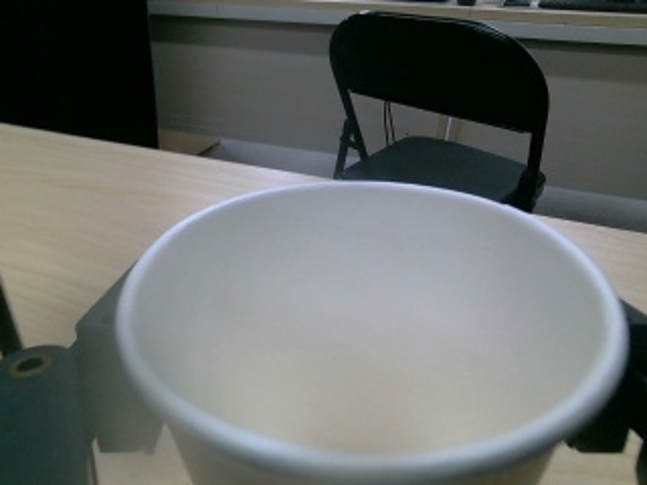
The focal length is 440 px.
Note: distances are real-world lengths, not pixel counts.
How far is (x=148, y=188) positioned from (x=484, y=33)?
0.559 meters

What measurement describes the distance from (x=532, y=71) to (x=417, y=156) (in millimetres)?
452

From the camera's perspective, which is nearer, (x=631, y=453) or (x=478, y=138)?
(x=631, y=453)

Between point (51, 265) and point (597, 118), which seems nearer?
point (51, 265)

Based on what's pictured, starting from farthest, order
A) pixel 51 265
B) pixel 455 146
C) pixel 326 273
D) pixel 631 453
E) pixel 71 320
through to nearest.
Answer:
pixel 455 146
pixel 51 265
pixel 71 320
pixel 631 453
pixel 326 273

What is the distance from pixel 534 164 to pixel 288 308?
2.682 ft

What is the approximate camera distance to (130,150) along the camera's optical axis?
487 mm

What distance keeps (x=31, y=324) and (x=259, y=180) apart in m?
0.238

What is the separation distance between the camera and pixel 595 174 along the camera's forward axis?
4.340ft

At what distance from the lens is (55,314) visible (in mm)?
261

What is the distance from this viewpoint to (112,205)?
37.8 cm

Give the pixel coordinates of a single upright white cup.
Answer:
[373,304]

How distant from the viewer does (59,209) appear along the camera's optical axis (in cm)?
36.9

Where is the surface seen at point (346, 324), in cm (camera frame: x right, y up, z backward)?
(0.5, -1.9, -10.2)

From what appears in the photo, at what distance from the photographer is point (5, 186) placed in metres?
0.399

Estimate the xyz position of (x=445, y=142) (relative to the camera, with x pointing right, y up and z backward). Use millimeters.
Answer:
(332, 273, -1215)

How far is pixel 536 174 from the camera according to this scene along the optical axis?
0.816 meters

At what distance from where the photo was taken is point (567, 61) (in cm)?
121.0

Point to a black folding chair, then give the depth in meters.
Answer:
(443, 91), 0.817 meters
